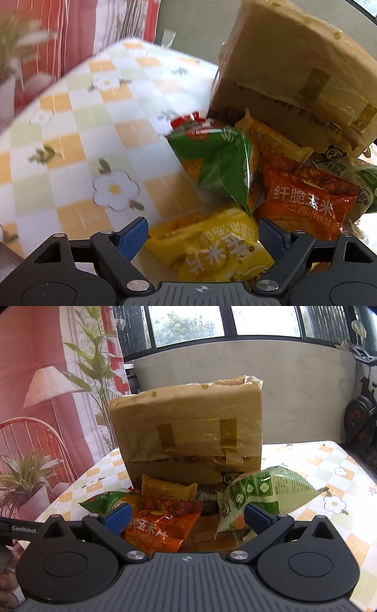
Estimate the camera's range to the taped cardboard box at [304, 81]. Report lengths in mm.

267

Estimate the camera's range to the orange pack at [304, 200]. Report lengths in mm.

212

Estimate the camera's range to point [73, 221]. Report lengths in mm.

206

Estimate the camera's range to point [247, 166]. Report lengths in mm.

230

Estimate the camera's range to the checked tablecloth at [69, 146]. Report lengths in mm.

268

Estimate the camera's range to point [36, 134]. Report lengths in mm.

265

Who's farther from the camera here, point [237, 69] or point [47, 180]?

point [237, 69]

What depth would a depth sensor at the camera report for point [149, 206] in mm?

243

